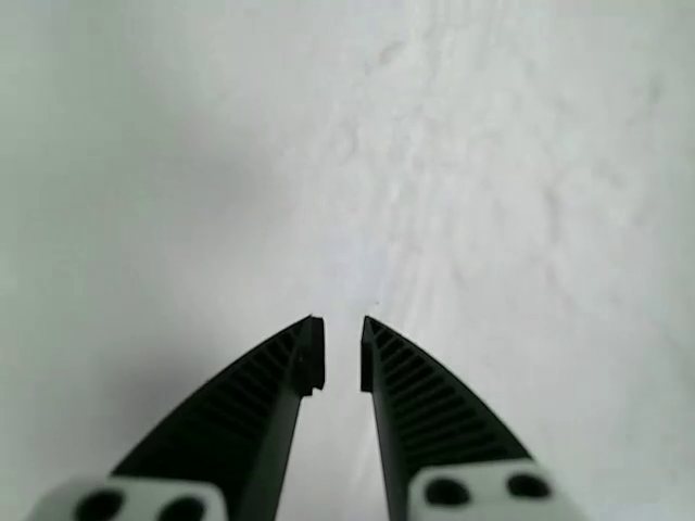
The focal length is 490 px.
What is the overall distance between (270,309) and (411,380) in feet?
0.361

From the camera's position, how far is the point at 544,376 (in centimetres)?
19.6

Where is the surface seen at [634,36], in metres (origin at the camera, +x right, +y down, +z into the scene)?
(0.109, -0.080, 0.181)

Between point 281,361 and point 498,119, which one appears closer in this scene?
point 281,361

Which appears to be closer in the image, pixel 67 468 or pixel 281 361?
pixel 281 361

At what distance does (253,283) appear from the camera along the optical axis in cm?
20.8

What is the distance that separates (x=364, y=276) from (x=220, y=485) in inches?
5.05

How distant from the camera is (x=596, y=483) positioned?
7.79 inches

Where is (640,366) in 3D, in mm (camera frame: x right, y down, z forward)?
(118, 43, 192)

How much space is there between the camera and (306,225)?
0.664 feet

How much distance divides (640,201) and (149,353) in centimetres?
20.8

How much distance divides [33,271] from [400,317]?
16.2cm

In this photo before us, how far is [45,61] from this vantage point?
20.7cm

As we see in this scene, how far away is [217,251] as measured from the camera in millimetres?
209

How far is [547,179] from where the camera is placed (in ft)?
0.619

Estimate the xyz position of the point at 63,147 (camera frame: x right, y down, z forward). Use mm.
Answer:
(-116, -46, 211)

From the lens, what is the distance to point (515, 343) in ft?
0.640

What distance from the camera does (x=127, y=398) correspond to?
0.220m

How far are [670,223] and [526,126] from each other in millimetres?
65

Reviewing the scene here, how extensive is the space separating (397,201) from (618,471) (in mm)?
138
